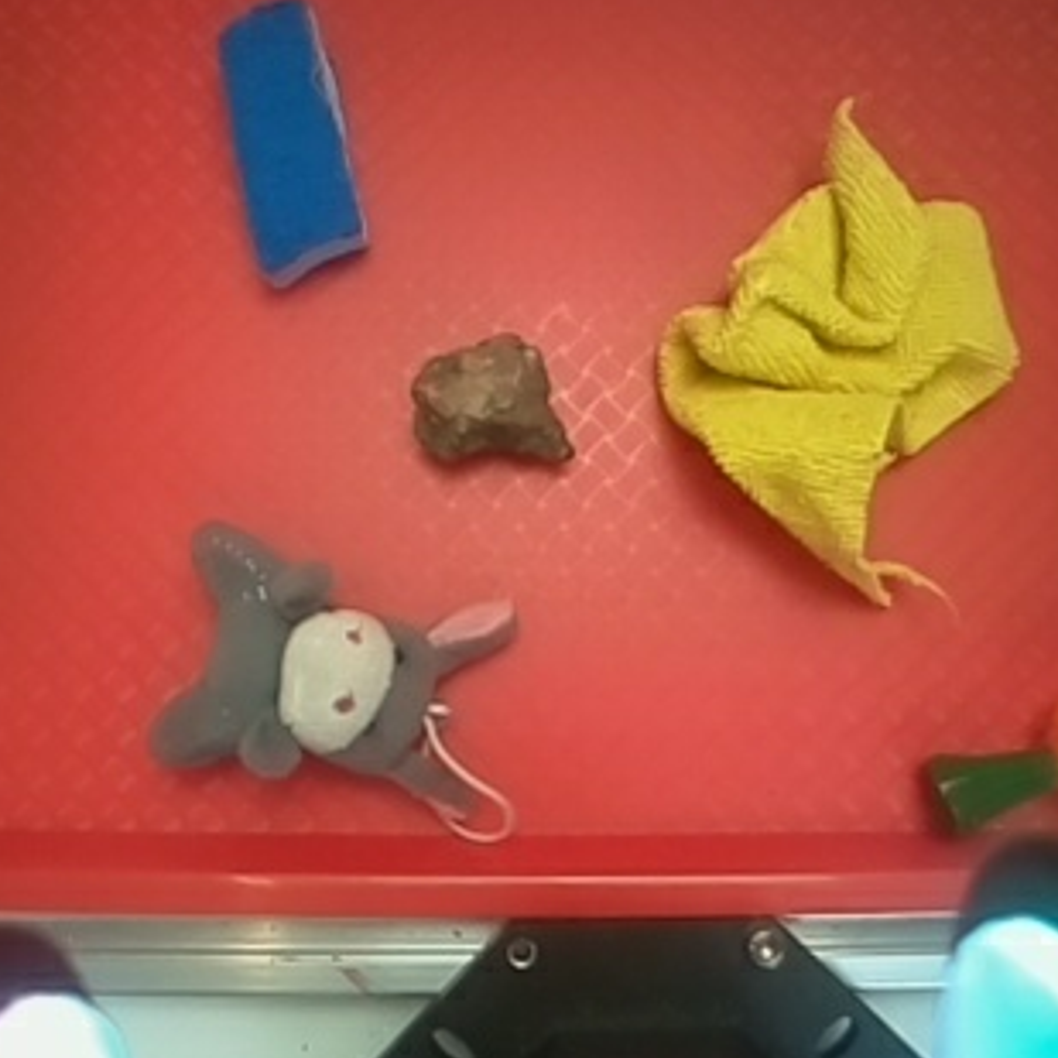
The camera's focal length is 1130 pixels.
What's the straight distance from the blue sponge @ x=292, y=138 over to the brown rock @ x=491, y=405 in millimeters?
96
Verify: width of the blue sponge @ x=292, y=138 > 60 millimetres? True or false?
False.
What's the depth of the blue sponge @ x=292, y=138 in this frame in millimeters?
310
Find the real distance, not the image one, between the toy mouse @ x=320, y=679 and the red tray @ x=539, y=850. Report lengths in millimeters.
73
